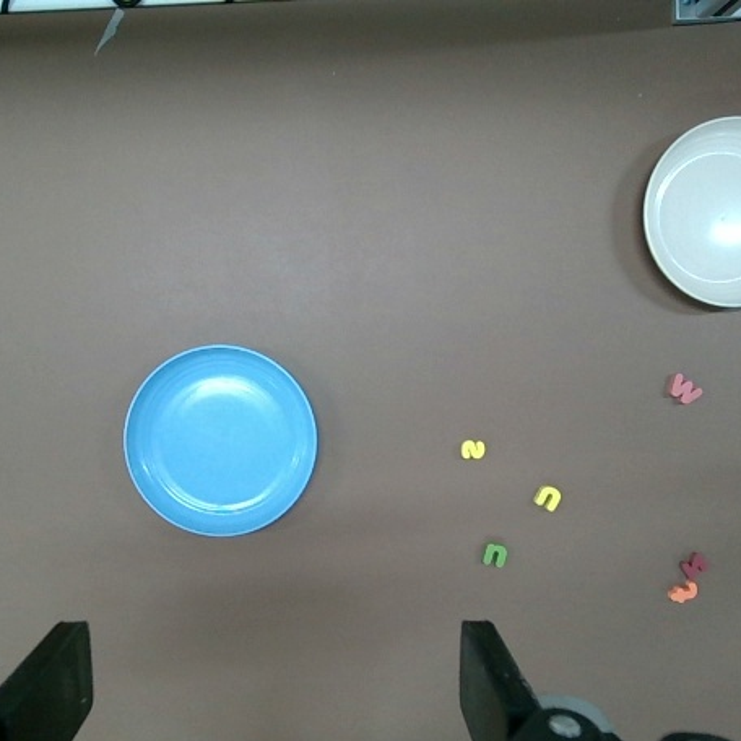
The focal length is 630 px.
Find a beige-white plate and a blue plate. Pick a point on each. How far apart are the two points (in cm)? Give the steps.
Beige-white plate: at (735, 212), depth ≈ 67.2 cm
Blue plate: at (220, 441), depth ≈ 66.6 cm
Gap in the image plane ≈ 60.5 cm
Depth gap = 67.2 − 66.6 = 0.6 cm
Distance = √(gap in the image plane² + depth gap²) = √(60.5² + 0.6²) = 60.5 cm
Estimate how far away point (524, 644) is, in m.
0.69
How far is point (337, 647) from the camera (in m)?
0.69
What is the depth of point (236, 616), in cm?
68.3
